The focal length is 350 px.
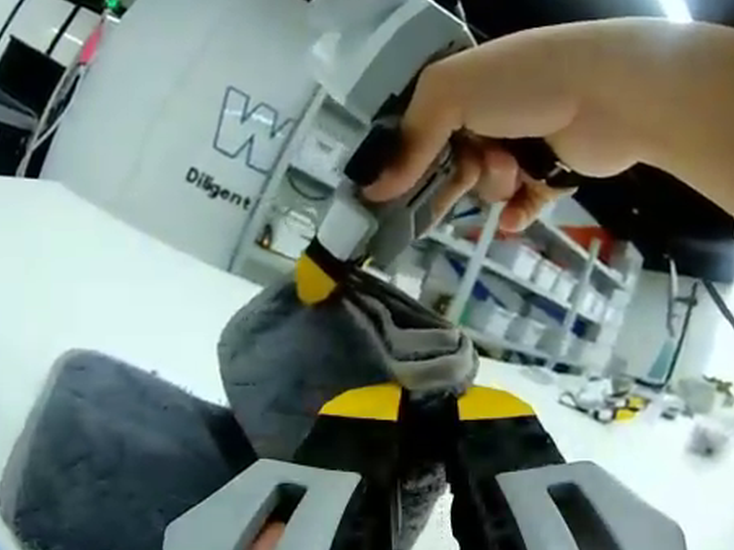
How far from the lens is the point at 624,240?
400.7 cm

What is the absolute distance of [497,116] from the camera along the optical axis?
11.8 centimetres

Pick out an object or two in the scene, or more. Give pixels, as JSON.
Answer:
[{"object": "white table", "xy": [8, 264]}, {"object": "grey fluffy towel", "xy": [122, 467]}]

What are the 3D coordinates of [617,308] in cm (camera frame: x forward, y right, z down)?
(394.8, 349.3, 59.3)

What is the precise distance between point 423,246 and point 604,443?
2513mm

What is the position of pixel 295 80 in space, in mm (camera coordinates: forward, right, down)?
(2292, -595, -1442)

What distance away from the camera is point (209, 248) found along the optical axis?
91.67 inches

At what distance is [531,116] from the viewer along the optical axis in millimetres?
113

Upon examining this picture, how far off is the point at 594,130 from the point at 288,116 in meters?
2.594

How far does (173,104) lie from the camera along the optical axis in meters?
1.956

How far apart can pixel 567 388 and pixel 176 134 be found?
106.59 inches

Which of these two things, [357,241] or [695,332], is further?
[695,332]

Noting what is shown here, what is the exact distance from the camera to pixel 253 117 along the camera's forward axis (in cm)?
224.3

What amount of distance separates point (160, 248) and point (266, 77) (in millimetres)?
2073

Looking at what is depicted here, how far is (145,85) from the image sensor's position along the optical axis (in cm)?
179.8

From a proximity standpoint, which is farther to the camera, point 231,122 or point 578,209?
point 578,209

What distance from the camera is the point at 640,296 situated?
4341mm

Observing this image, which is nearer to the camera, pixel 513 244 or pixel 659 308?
pixel 513 244
